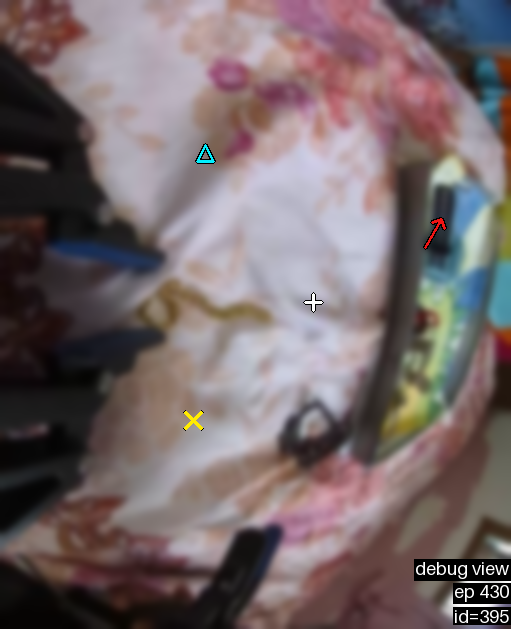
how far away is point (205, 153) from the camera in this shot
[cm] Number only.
10.5
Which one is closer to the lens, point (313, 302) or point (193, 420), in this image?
point (193, 420)
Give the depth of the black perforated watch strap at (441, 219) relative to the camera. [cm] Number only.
16.3
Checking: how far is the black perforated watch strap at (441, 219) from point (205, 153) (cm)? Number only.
17.5
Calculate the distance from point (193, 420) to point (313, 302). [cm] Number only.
10.3
